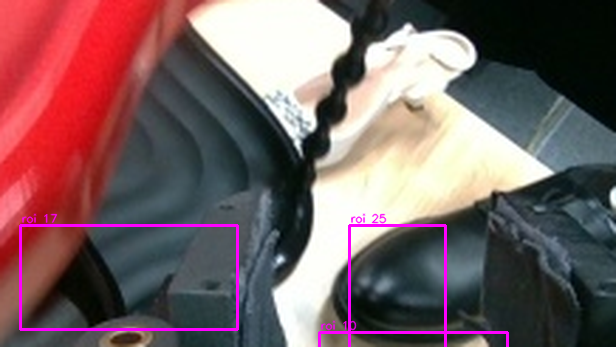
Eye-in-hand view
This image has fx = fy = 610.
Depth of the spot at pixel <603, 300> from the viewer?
Close to 74 mm.
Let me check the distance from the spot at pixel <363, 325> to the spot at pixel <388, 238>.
It's about 71 mm.
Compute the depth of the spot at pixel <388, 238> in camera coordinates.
Roughly 444 mm.
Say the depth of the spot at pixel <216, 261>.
Looks like 84 mm.
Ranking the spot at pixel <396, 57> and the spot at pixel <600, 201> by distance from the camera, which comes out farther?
The spot at pixel <396, 57> sits farther back.
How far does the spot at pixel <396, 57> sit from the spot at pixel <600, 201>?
Roughly 200 mm in a straight line.
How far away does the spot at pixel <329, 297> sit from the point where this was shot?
About 447 mm.
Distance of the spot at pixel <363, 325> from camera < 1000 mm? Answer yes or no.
Yes
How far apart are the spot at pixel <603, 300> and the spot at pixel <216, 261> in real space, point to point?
Estimated: 51 mm.
